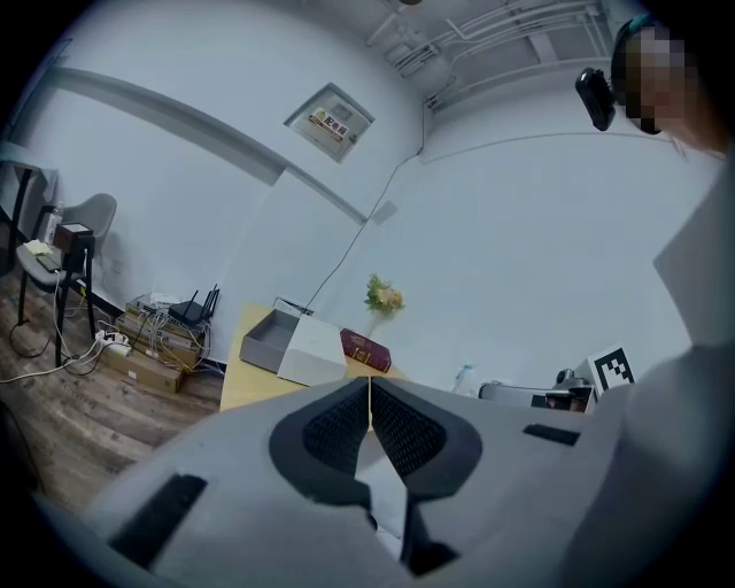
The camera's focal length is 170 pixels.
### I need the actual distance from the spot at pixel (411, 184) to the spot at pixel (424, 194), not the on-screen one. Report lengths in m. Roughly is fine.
Approx. 0.24 m

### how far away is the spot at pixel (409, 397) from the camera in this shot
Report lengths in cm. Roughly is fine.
Approx. 8 cm

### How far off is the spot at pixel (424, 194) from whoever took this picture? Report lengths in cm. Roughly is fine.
Approx. 104 cm

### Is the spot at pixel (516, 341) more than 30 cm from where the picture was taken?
Yes

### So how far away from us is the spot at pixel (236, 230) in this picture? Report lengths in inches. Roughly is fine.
Approx. 36 in

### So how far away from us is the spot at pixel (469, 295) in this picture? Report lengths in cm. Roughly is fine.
Approx. 62 cm

